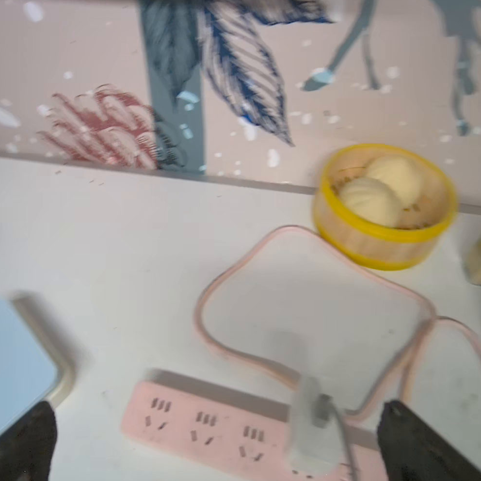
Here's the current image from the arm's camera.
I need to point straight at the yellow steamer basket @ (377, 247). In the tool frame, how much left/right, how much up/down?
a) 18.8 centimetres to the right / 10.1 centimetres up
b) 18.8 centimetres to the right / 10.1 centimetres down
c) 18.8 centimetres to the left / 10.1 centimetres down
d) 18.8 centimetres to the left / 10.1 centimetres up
b) 18.8 centimetres to the right / 10.1 centimetres down
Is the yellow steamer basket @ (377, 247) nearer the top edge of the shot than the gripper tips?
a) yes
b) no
a) yes
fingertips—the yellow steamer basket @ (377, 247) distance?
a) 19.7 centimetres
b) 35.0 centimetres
b) 35.0 centimetres
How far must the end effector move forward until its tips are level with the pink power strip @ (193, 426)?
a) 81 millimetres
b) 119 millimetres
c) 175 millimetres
b) 119 millimetres
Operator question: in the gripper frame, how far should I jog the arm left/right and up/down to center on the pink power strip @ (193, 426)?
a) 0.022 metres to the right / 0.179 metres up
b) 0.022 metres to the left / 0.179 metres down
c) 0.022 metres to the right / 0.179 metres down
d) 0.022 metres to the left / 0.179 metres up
b) 0.022 metres to the left / 0.179 metres down
